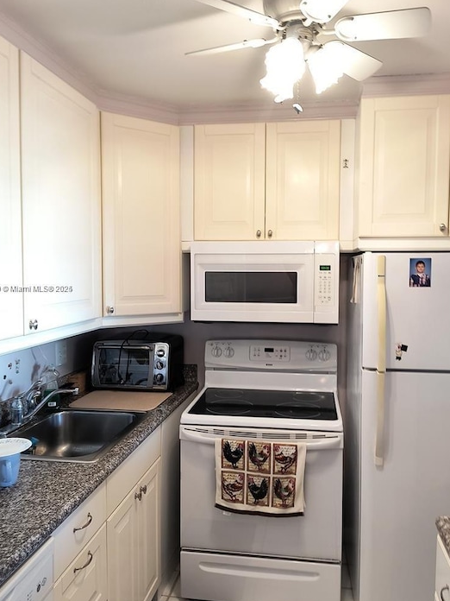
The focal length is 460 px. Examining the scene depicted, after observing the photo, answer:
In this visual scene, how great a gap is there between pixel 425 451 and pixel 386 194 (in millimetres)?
1134

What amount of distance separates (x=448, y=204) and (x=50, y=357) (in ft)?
6.70

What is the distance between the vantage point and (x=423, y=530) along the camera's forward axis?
6.55 ft

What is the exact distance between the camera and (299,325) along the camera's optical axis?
2759 mm

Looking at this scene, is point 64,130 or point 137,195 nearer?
point 64,130

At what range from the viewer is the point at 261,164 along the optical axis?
238 cm

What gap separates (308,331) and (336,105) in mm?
1254

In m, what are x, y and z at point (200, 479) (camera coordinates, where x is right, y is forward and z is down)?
(-0.12, 2.21, 0.85)

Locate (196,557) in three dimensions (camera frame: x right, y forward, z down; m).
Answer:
(-0.14, 2.23, 1.22)

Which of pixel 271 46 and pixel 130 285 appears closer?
pixel 271 46

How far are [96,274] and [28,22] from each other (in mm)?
1041

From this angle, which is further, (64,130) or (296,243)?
(296,243)

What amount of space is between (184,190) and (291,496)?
1.60 m

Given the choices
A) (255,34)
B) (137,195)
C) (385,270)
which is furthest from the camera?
(137,195)

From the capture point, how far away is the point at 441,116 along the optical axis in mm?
1991

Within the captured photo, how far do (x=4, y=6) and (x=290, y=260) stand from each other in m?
1.52

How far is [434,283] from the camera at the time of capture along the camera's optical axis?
76.8 inches

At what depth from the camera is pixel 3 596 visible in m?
1.08

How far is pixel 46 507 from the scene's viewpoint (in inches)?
51.9

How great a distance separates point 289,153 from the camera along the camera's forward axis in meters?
2.35

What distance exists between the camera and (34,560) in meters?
1.20

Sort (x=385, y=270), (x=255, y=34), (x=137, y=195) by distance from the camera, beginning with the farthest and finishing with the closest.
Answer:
1. (x=137, y=195)
2. (x=385, y=270)
3. (x=255, y=34)

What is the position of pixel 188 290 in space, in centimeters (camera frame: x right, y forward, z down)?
(-21, 260, -6)
